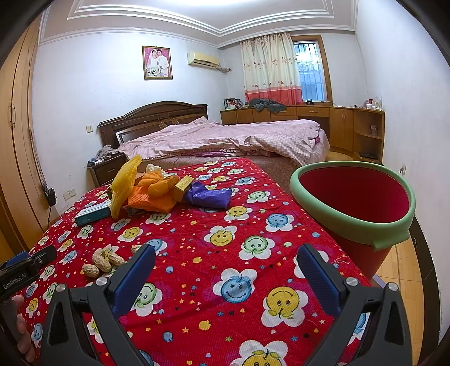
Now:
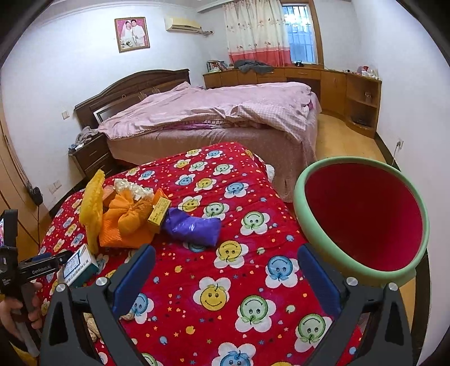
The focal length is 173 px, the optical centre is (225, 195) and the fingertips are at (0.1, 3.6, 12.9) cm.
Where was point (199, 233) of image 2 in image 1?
[215, 197]
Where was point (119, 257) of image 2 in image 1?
[141, 218]
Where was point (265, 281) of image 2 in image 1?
[266, 228]
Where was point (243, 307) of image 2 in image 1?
[246, 243]
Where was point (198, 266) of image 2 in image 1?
[211, 219]
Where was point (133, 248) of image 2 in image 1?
[156, 211]
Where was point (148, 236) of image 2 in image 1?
[171, 202]
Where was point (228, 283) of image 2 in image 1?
[235, 228]
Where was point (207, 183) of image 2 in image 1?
[222, 178]
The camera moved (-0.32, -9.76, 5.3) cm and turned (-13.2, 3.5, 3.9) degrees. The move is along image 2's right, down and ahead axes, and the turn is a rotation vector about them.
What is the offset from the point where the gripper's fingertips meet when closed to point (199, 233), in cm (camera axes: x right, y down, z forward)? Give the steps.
Match in image 1: (215, 197)
Lens distortion: small
Without the rotation = (215, 197) rotated by (13.2, -3.5, -3.9) degrees = (203, 158)
Parallax in y = 158 - 233 = -75 px
Pixels from centre = 158 - 195 = -37 px
Depth = (focal length × move down - pixels from centre × move ahead) / parallax = (173 × (-9.76) - (-37) × 5.3) / (-75) = (-1688.48 - (-196.1)) / (-75) = -1492.38 / (-75) = 19.9 cm
Right of the camera = (x - centre x) × depth / focal length = (199 - 225) × 19.9 / 173 = -3.0 cm
Down from the camera = (y - centre y) × depth / focal length = (233 - 195) × 19.9 / 173 = 4.4 cm
Offset = (right, down, depth) - fingertips = (-3.0, 4.4, 19.9) - (0.1, 3.6, 12.9) = (-3.1, 0.8, 7.0) cm
Would closing now pinch that exact spot? no
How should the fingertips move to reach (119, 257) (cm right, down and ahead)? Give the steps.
Match in image 1: (141, 218)
Lens distortion: too large to triangulate
Depth by eye ≈ 19.8 cm
Right of the camera ≈ -14.8 cm
Down from the camera ≈ 8.6 cm
Offset = (right, down, depth) - fingertips = (-14.8, 8.6, 19.8) - (0.1, 3.6, 12.9) = (-14.9, 5.0, 6.9) cm
Would closing now pinch that exact spot? no
